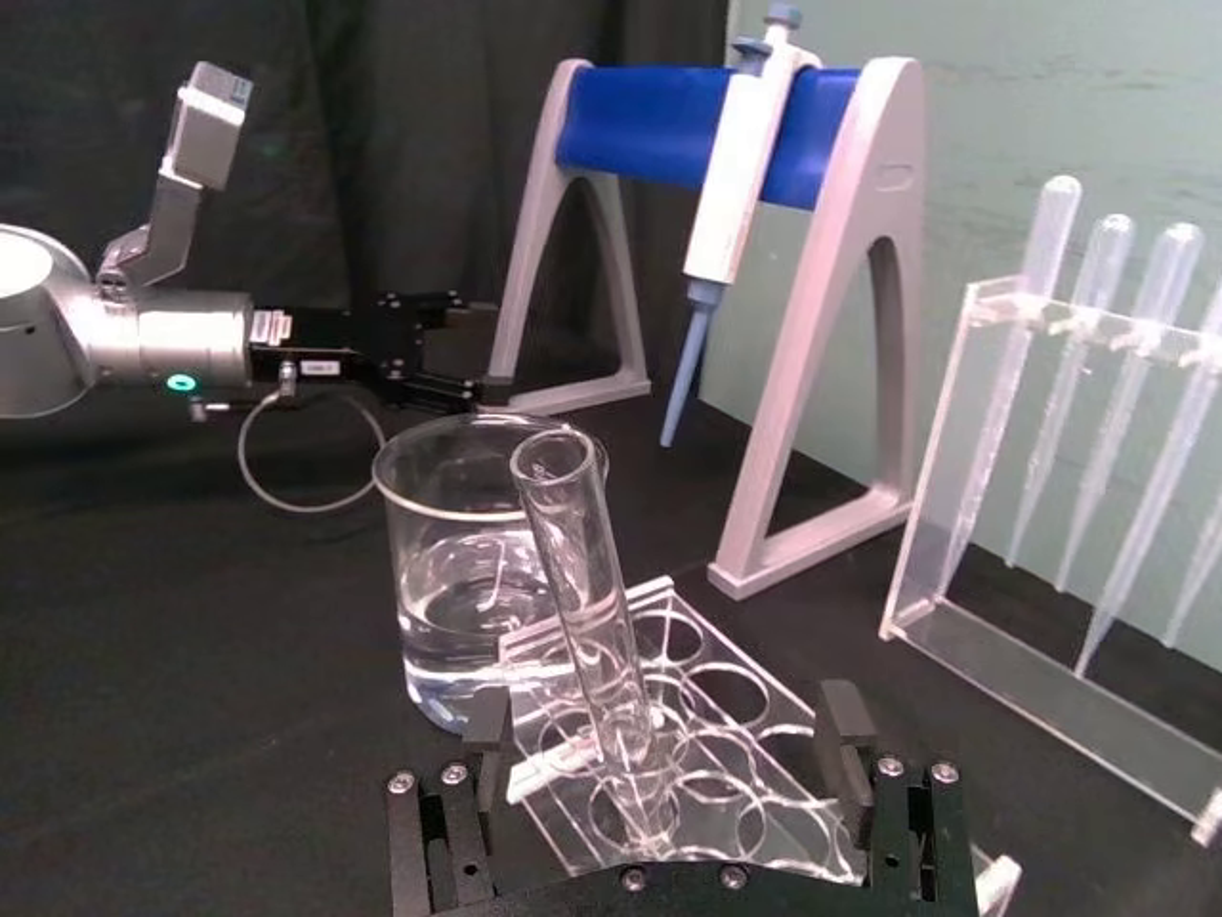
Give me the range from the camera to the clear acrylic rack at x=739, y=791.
The depth is 304 mm.

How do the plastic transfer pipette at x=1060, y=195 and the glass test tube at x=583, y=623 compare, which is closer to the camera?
The glass test tube is nearer.

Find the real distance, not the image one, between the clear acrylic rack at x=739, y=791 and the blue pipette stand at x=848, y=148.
approx 292 mm

